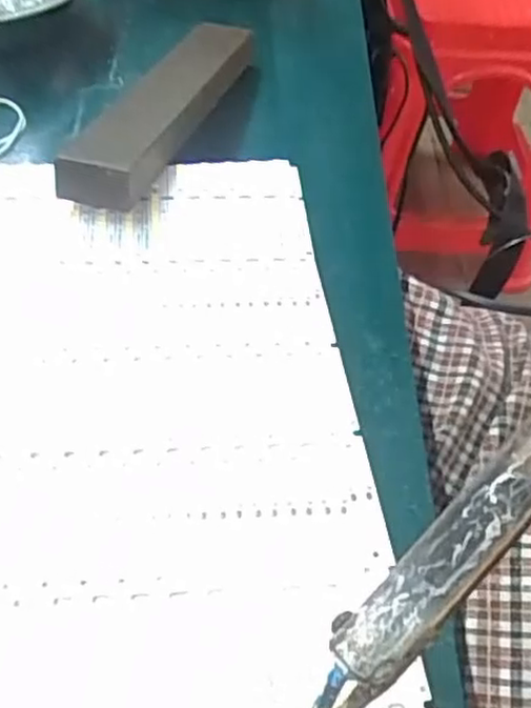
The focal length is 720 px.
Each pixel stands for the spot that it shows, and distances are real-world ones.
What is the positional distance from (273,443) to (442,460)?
13.8cm

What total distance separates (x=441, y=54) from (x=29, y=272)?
34.13 inches

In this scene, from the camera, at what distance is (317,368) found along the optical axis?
0.26m

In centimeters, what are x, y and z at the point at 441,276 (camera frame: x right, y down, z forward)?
(31.7, -14.0, 133.7)

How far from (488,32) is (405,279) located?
737 mm

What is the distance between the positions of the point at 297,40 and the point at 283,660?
1.241 feet

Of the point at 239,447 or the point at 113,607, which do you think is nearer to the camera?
the point at 113,607

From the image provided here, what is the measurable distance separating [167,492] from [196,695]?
6.0 cm

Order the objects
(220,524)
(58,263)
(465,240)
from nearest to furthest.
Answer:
(220,524) < (58,263) < (465,240)

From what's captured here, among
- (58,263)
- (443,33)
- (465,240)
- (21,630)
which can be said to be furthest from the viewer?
(465,240)

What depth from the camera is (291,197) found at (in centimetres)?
31.9

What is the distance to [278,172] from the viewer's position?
326mm

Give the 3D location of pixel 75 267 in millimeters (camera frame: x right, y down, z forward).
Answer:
(-74, -34, 280)

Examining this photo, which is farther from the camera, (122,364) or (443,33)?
(443,33)

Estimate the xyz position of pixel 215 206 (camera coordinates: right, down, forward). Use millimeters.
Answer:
(-22, -62, 308)

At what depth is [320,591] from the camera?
212mm

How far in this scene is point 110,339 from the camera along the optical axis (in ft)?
0.85

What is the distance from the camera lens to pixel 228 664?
19.7cm

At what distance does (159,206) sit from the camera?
11.99 inches

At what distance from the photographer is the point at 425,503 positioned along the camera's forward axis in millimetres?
269

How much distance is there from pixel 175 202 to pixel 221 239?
30 mm

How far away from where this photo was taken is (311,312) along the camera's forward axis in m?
0.28
